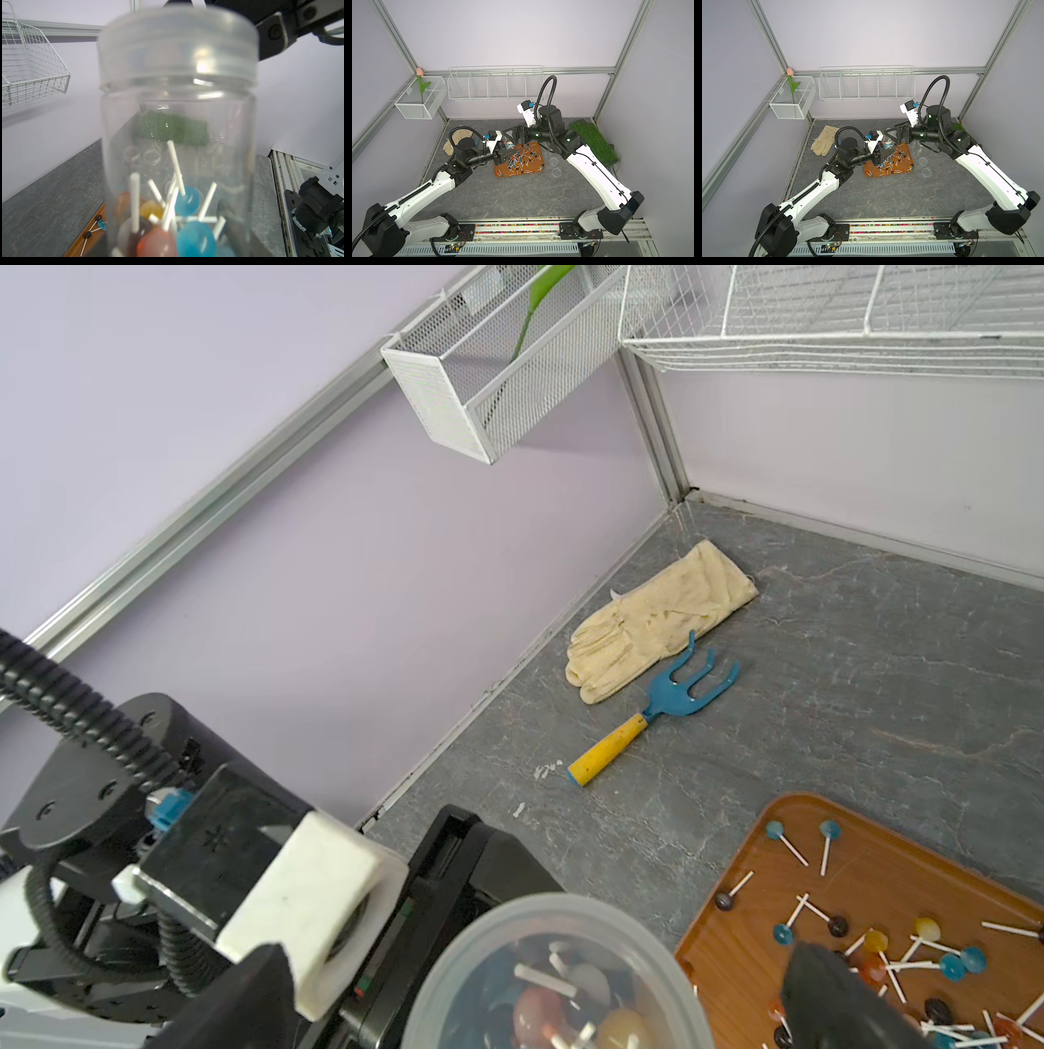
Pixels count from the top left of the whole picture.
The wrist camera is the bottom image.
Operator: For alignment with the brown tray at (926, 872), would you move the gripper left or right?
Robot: right
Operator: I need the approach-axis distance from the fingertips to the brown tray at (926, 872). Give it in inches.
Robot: 9.6 inches
